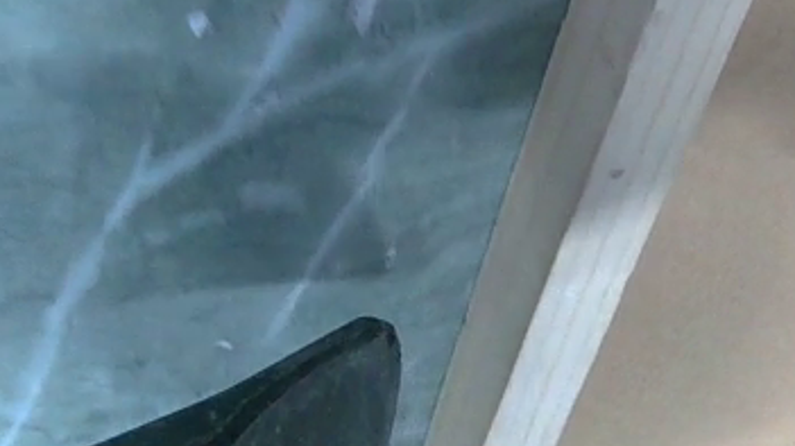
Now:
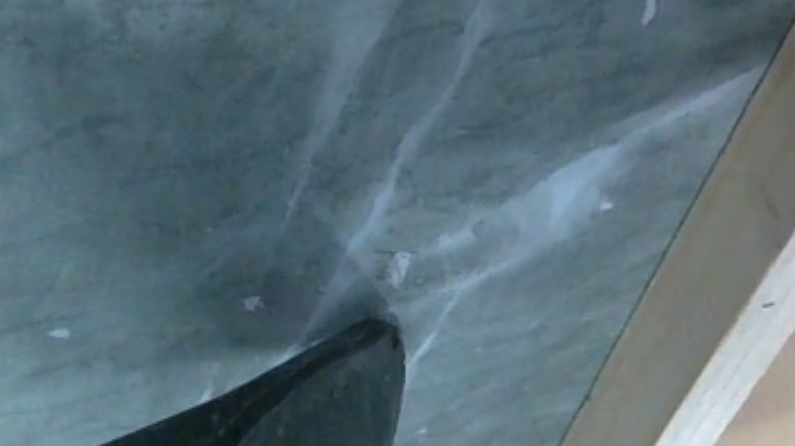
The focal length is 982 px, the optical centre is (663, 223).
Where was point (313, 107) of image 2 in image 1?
out of view
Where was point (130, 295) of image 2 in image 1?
out of view
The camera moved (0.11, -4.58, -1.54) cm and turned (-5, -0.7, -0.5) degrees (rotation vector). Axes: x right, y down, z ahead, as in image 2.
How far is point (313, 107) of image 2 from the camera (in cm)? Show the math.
In image 1: out of view, so can't triangulate
Estimated depth ≈ 11.6 cm
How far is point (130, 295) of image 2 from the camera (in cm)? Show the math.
In image 1: out of view, so can't triangulate
Estimated depth ≈ 12.4 cm
